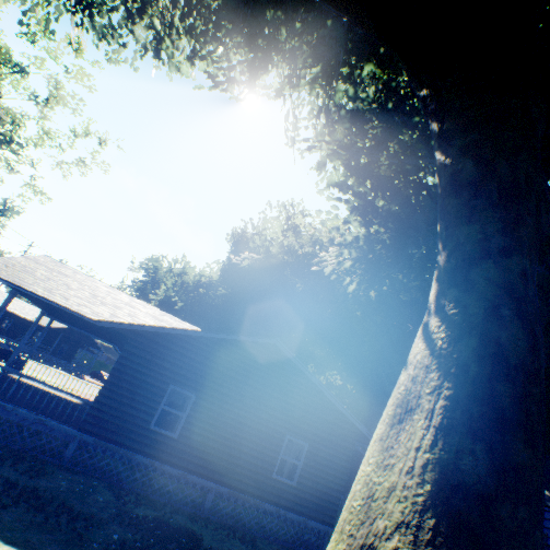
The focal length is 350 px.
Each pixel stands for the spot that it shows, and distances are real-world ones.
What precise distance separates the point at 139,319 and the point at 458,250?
12.1m

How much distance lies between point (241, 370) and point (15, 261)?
9.74 metres

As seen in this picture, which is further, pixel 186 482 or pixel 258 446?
pixel 258 446

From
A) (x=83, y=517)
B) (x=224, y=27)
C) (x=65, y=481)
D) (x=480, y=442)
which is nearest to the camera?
(x=480, y=442)

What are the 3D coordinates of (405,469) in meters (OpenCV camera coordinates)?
(2.00, 3.01, 5.38)

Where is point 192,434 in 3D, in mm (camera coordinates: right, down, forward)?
(-2992, 5823, 12542)

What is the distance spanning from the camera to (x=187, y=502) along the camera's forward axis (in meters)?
12.9

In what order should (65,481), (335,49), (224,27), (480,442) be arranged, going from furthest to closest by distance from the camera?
(335,49) → (224,27) → (65,481) → (480,442)

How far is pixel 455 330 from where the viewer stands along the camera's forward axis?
6.12m

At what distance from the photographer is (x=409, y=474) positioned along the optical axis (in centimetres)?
523

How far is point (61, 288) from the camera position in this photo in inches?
520

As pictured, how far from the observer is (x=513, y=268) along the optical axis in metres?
6.55

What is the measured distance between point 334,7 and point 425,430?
11.3 m

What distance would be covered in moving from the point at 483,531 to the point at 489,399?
1.73 metres

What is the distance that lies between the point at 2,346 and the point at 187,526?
91.2ft

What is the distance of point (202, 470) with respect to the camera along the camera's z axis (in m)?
12.4

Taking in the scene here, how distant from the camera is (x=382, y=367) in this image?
23.7 metres

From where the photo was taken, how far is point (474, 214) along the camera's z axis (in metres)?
7.22

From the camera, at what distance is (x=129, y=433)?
11.8 metres

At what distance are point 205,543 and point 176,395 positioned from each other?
12.9 metres

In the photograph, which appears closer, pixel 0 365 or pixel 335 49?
pixel 0 365

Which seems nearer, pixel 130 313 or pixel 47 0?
pixel 130 313

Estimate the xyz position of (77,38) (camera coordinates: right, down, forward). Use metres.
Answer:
(-11.17, -13.27, 19.69)
